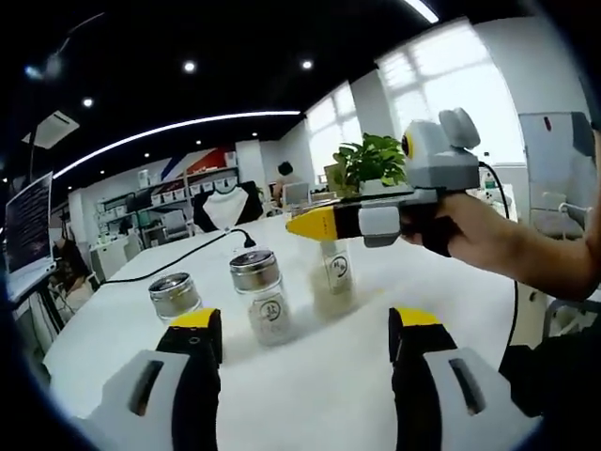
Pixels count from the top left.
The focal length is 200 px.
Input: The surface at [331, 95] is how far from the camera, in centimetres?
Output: 315 centimetres
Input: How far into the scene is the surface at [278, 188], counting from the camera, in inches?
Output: 110 inches
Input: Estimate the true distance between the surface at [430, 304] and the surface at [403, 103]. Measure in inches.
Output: 108 inches
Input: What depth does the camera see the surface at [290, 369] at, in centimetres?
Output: 13 centimetres
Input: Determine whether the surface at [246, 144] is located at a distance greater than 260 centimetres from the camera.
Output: yes
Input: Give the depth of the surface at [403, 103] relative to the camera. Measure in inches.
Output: 80 inches
